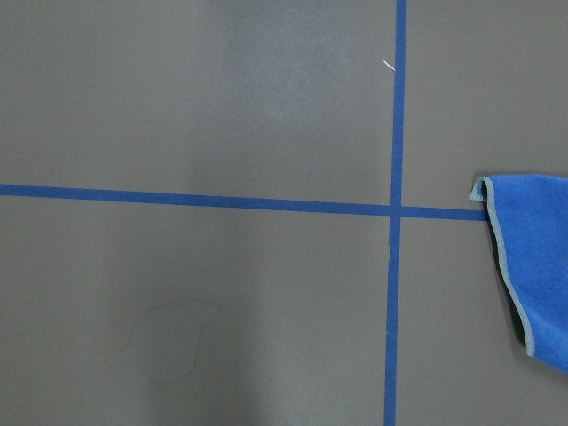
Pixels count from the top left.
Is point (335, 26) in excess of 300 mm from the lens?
Yes
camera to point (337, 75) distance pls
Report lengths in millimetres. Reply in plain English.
The camera is separated from point (337, 75) by 391 mm.
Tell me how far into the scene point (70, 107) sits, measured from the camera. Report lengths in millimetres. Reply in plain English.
Point (70, 107) lies at roughly 383 mm from the camera.
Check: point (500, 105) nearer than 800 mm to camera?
Yes
